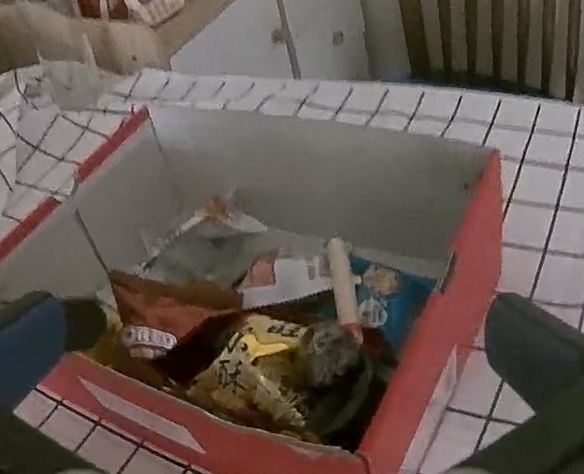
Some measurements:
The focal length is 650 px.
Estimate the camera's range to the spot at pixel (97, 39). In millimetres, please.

~749 millimetres

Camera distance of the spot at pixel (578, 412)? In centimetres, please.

~7.2 centimetres

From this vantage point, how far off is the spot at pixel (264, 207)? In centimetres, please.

~49.5 centimetres

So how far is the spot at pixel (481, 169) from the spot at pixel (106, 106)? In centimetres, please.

~47.5 centimetres

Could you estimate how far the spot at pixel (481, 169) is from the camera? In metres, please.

~0.375 metres

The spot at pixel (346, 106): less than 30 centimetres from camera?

No

